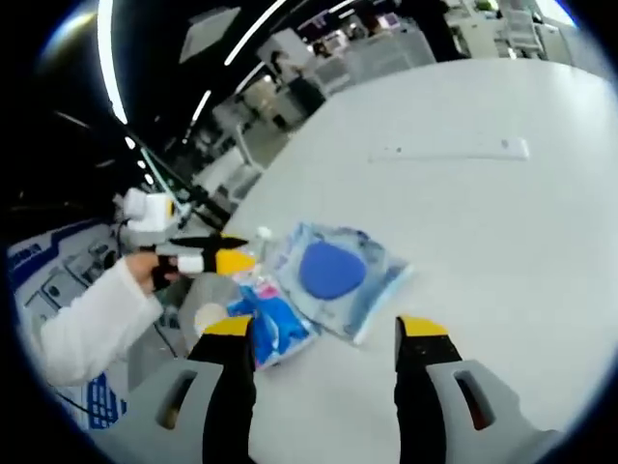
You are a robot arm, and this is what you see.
Along the camera's viewing axis, the spot at <392, 245> is 9.5 in out.
The camera is separated from the spot at <271, 209> by 19.2 in.
The spot at <436, 304> has a depth from the camera of 6.7 in.
In the real scene, the spot at <271, 209> and the spot at <436, 304> are separated by 16.2 in, point to point.
The depth of the spot at <359, 214> exceeds that of the spot at <411, 268> by 4.4 in.
The distance from the spot at <392, 245> to the spot at <244, 97> is 195.0 in.
The spot at <244, 97> sits deeper in the scene than the spot at <374, 264>, by 139.0 in.
